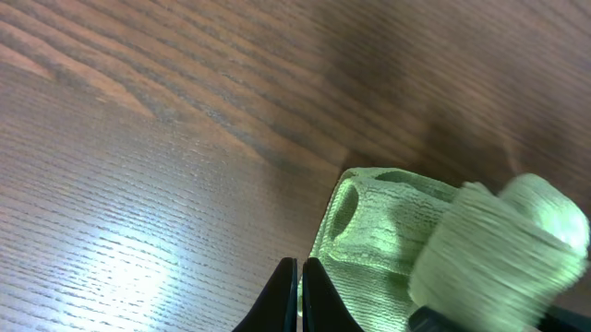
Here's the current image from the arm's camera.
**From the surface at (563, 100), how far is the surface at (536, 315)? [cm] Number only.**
20.9

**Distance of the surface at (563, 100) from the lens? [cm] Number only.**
25.0

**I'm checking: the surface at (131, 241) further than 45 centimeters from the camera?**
no

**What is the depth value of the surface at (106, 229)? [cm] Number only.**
18.0

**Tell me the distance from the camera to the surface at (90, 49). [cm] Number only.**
17.8

